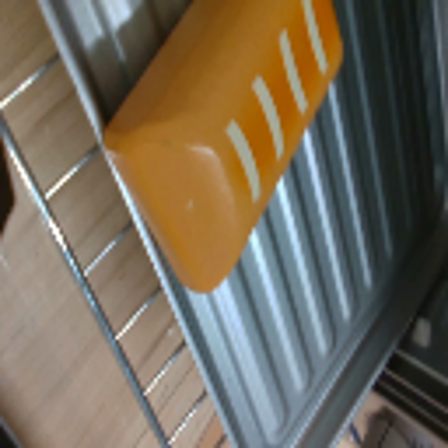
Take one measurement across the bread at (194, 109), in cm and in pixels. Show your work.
Actual span ≈ 5.2 cm
Edge pixels: (141, 81), (289, 160)
Apparent span = √((289 − 141)² + (160 − 81)²) = 168 px
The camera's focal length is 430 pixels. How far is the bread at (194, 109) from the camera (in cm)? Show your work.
Distance from the camera = focal length × actual span ÷ apparent span = 430 × 5.2 ÷ 168 = 13.3 cm
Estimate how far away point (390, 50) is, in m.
0.225
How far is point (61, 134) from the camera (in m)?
0.238
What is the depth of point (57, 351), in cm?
24.0
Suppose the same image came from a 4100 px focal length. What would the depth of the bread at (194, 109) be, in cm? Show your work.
Distance from the camera = focal length × actual span ÷ apparent span = 4100 × 5.2 ÷ 168 = 126.9 cm
